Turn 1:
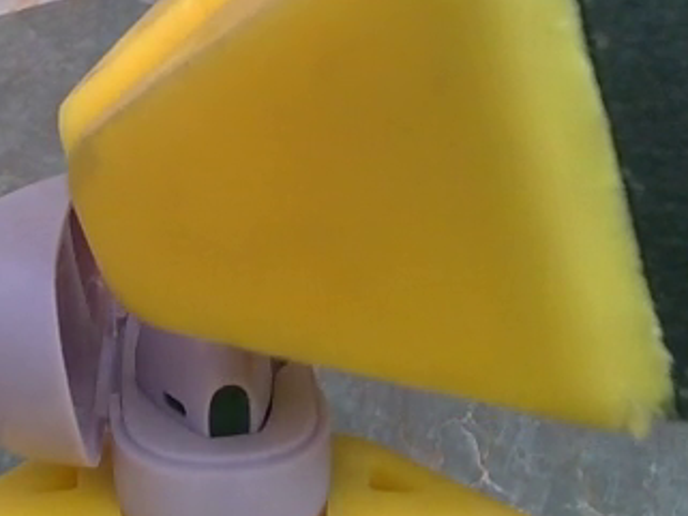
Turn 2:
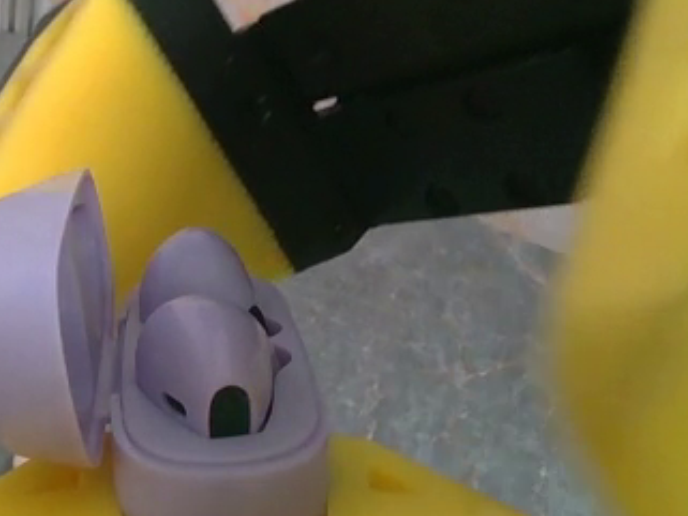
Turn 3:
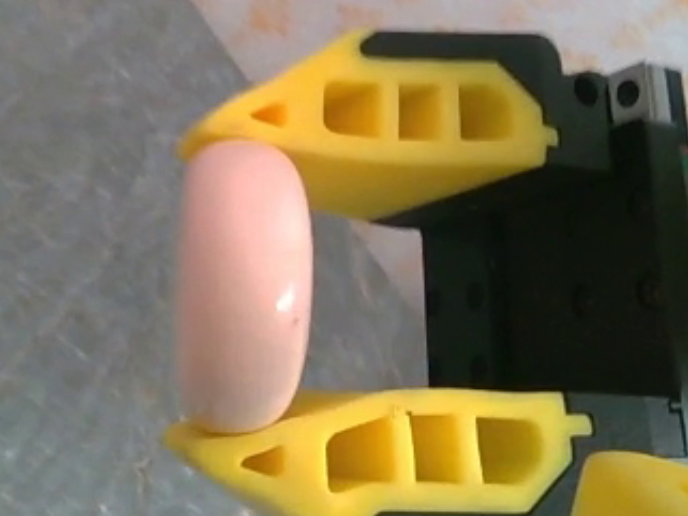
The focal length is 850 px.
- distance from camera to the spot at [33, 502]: 16 inches
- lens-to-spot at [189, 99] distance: 27 inches
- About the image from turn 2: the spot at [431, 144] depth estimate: 5 inches
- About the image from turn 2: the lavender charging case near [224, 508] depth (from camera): 3 inches
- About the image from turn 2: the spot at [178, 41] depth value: 5 inches
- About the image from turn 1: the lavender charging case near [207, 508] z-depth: 3 inches
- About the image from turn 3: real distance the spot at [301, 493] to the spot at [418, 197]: 3 inches
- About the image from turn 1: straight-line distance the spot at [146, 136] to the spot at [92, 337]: 1 inch
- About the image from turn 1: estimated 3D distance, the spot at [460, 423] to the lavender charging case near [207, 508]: 16 inches
